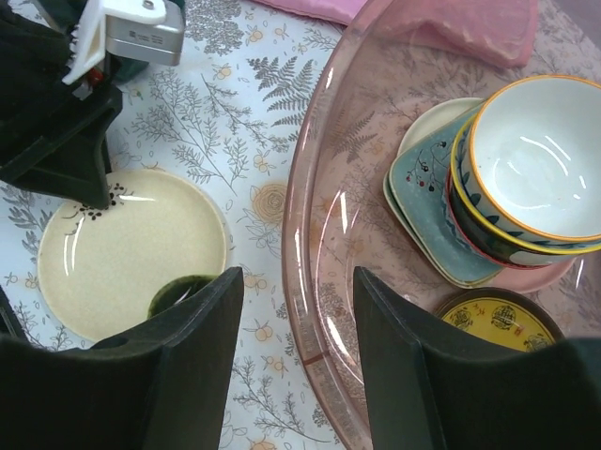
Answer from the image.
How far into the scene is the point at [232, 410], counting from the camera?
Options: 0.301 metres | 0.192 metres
0.301 metres

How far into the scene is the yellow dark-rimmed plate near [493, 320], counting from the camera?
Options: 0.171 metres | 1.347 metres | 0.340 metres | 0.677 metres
0.340 metres

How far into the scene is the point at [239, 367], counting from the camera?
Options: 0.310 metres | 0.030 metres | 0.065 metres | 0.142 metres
0.310 metres

